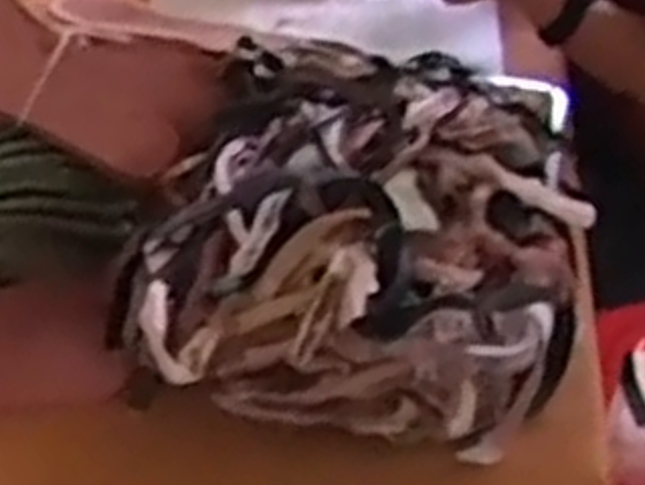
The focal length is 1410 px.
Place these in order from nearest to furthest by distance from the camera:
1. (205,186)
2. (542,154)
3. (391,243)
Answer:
(391,243), (205,186), (542,154)

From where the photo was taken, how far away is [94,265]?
1035mm

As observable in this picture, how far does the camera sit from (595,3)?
4.372 ft

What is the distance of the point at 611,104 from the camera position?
4.371 ft

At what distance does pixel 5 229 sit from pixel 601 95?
59.5cm

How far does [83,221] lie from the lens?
103.9 cm

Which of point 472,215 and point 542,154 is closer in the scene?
point 472,215

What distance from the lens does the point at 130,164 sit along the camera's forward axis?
1.051 meters

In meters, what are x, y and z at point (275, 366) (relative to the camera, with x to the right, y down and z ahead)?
(-0.030, 0.082, 0.935)

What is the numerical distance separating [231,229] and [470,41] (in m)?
0.642

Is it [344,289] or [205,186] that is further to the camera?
[205,186]

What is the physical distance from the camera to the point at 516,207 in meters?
0.988

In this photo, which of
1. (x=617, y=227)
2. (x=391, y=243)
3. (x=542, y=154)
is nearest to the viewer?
(x=391, y=243)

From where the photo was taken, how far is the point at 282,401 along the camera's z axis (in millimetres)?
948

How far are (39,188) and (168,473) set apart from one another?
228 mm

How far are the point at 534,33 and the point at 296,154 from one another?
0.522m

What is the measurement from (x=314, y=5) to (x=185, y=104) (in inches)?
18.78

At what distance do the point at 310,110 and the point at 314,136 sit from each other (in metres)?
0.051

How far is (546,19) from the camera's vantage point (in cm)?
137.5

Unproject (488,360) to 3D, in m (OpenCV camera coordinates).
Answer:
(0.107, 0.076, 0.911)

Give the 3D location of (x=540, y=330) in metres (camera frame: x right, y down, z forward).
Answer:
(0.139, 0.056, 0.899)

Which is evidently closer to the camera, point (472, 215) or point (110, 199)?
point (472, 215)

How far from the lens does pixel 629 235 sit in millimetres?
1474
